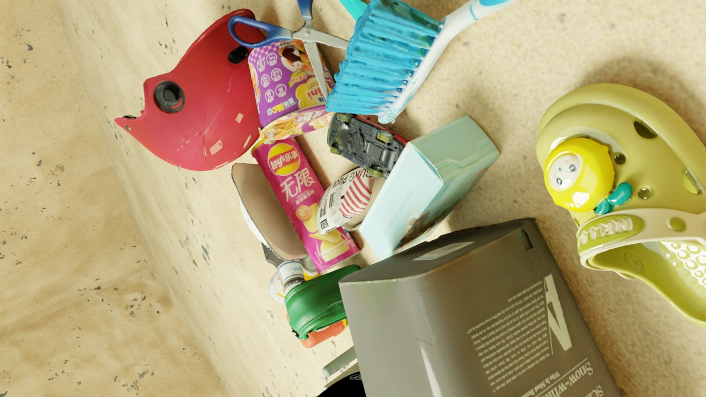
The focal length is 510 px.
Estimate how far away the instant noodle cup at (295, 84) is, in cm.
60.5
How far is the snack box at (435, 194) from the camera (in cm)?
50.7
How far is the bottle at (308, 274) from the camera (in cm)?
91.4
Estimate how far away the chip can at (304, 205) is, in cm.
74.8
